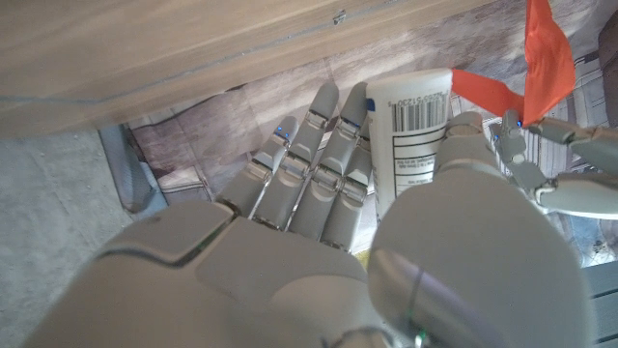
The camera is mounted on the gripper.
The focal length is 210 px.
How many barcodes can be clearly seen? One barcode can be clearly seen.
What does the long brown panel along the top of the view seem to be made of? It seems to be made of wood.
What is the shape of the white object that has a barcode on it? Roughly cylindrical
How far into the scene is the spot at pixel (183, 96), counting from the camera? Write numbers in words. Five hundred twelve millimetres.
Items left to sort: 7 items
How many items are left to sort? 7 items
